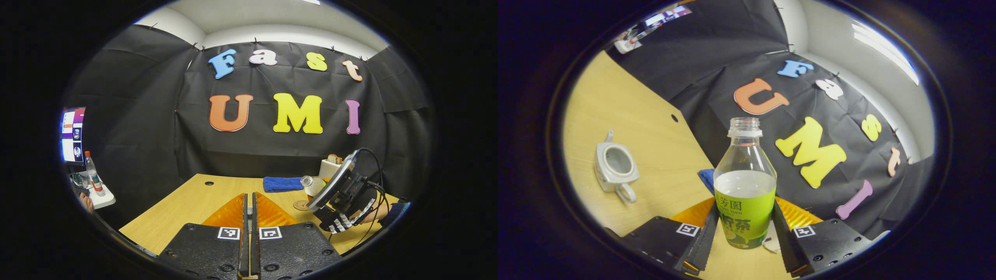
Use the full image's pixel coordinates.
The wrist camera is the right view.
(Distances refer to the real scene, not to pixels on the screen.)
d(the spot at <830, 168>, the spot at <684, 164>) ... 25.9 inches
excess range of the spot at <693, 69> relative to the spot at <684, 164> ... 11.3 inches
dist the spot at <684, 205> to the spot at <720, 105> ... 25.8 inches
